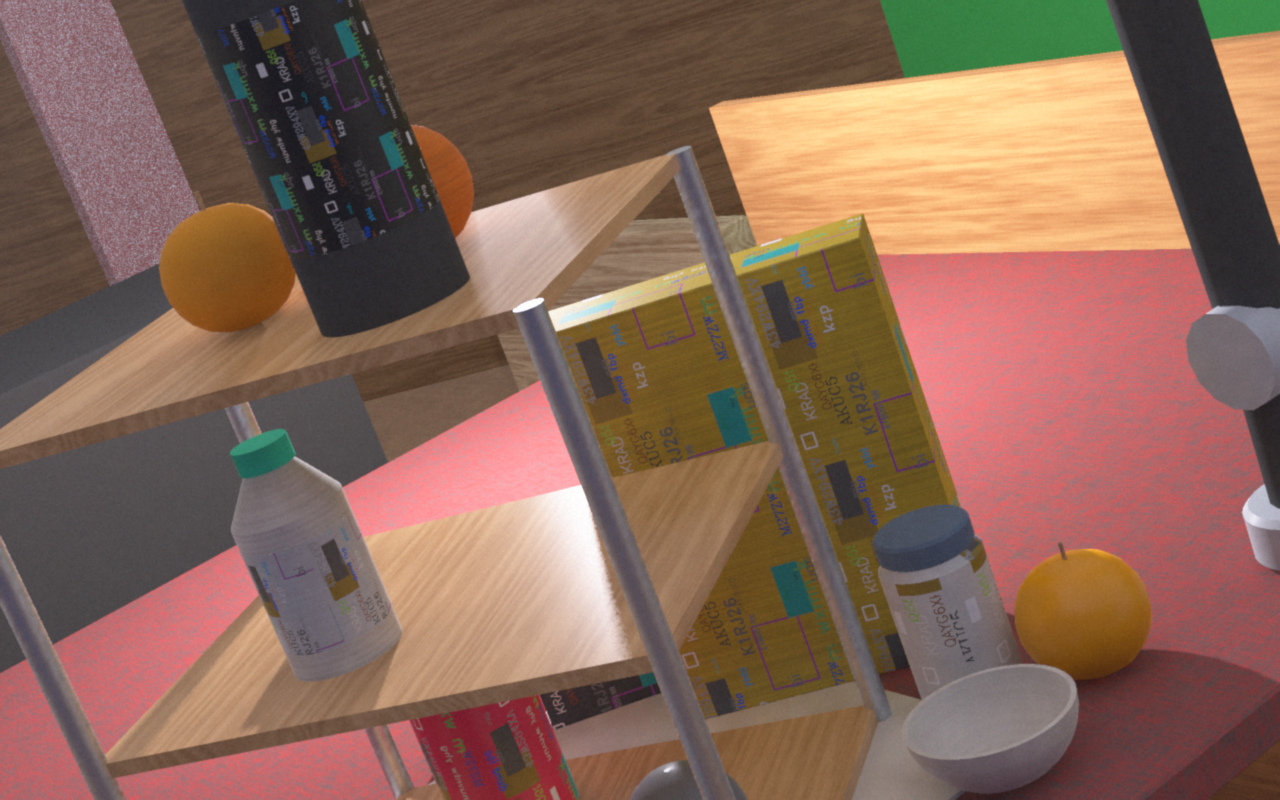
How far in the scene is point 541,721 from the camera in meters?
1.197

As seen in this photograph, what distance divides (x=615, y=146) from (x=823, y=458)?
3.474 m

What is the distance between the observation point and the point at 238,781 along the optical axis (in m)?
1.467

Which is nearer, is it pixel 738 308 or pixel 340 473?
pixel 738 308

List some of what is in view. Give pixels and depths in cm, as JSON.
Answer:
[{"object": "bottle", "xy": [309, 562], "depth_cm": 104.2}, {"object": "jar", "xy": [943, 596], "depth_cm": 114.7}]

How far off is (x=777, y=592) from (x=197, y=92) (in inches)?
153.93

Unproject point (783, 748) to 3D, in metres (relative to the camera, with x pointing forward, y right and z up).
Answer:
(1.199, 0.082, -0.200)

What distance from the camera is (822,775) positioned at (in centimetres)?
115.2

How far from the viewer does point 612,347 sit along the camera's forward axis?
1217 millimetres

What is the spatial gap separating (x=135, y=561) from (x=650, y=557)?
140.6 cm

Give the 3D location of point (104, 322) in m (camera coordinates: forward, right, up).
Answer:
(2.466, -0.631, 0.091)

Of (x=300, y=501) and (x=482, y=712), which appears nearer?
(x=300, y=501)

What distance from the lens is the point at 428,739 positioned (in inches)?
46.53

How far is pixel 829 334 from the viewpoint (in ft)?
3.925

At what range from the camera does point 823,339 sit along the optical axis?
1.198 meters

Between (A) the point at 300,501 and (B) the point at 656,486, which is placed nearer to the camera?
(A) the point at 300,501

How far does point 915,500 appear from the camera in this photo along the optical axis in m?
1.223

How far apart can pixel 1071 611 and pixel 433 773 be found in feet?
1.219
